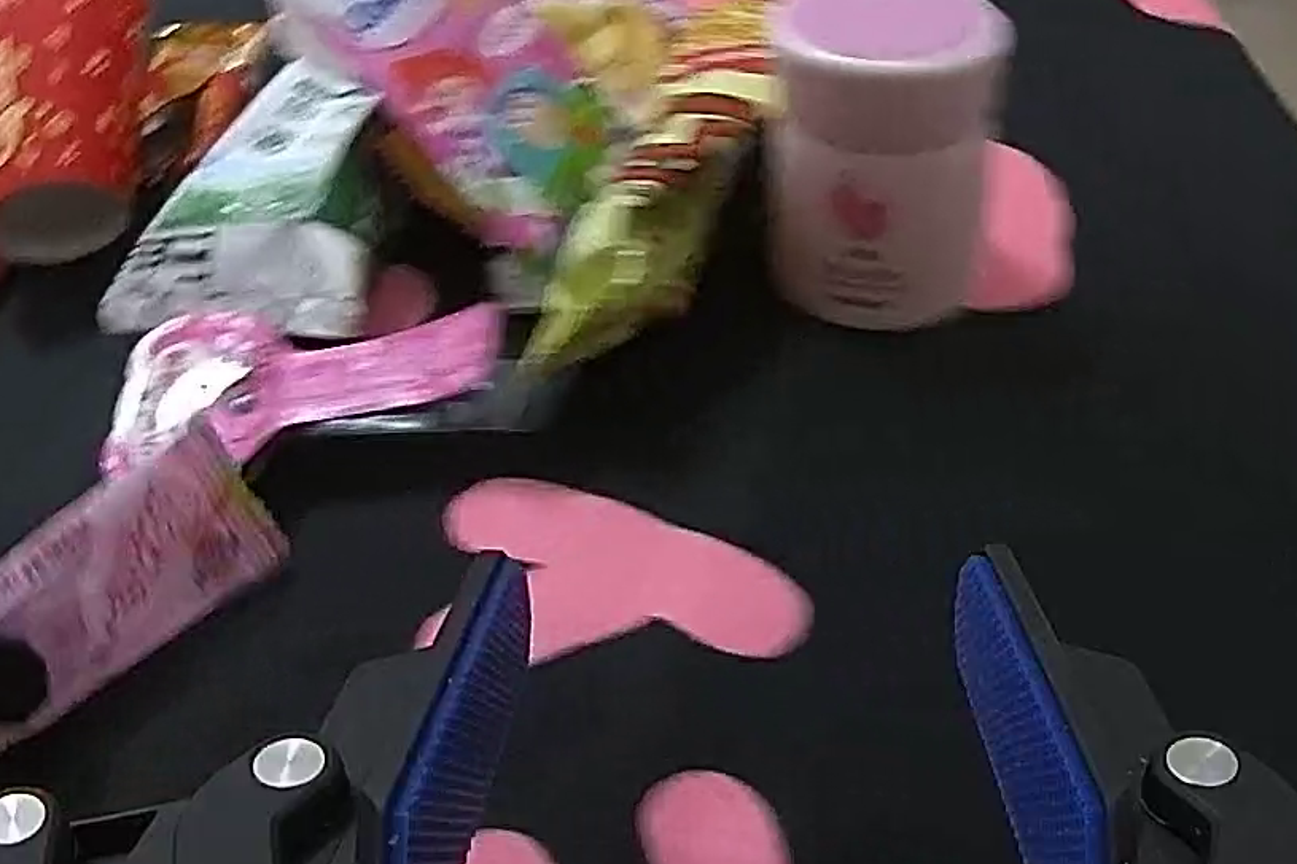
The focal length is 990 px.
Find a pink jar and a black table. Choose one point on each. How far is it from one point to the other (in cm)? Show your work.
Pink jar: at (884, 151), depth ≈ 19.3 cm
Black table: at (1218, 374), depth ≈ 20.2 cm
Offset across the image ≈ 9.1 cm
Depth offset = 20.2 − 19.3 = 0.9 cm
Distance = √(offset across the image² + depth offset²) = √(9.1² + 0.9²) = 9.1 cm
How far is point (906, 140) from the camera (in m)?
0.191
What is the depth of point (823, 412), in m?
0.203
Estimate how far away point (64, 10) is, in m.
0.236
